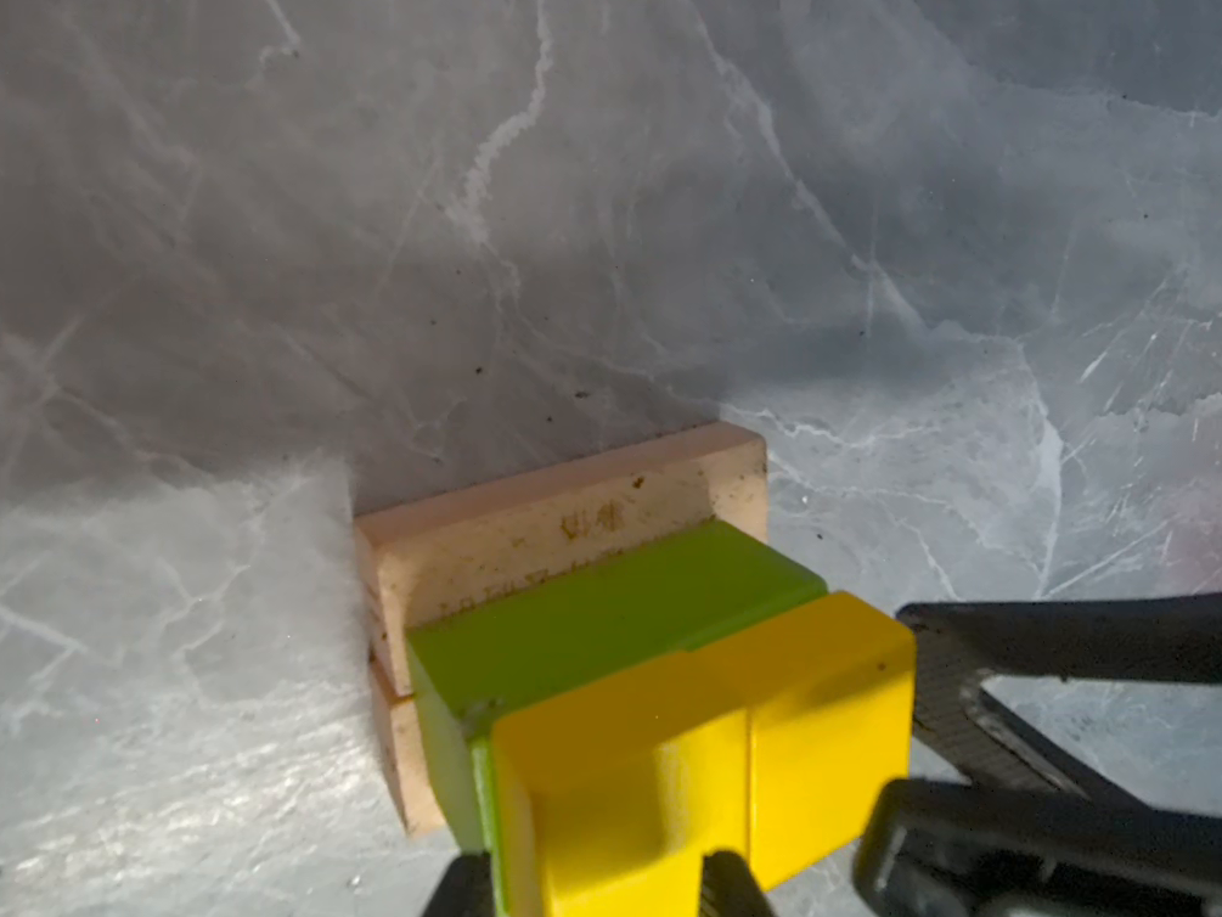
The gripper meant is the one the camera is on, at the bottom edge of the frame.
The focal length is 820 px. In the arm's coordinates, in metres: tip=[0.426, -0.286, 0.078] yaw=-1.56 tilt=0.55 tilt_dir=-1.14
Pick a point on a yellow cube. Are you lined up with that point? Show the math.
Yellow cube: pixel (623, 765)
Spot straight below the gripper: (580, 892)
Gap right in the picture ≈ 0.005 m
Gap up in the picture ≈ 0.014 m
Picture right, in the arm's axes = (cos(yaw), sin(yaw)) = (cos(-1.56), sin(-1.56)) = (0.011, -1.000)
Picture up, in the arm's axes = (-sin(yaw), cos(yaw)) = (1.000, 0.011)
Move = gap right × picture right + gap up × picture up = 0.005 × (0.011, -1.000) + 0.014 × (1.000, 0.011) = (0.014, -0.005) m
New position = tip + move = (0.426, -0.286) + (0.014, -0.005) = (0.440, -0.291) m
Length of the move = √(0.014² + (-0.005)²) = 0.015 m
Lined up (within 0.02 m)? 0.015 < 0.02, so yes
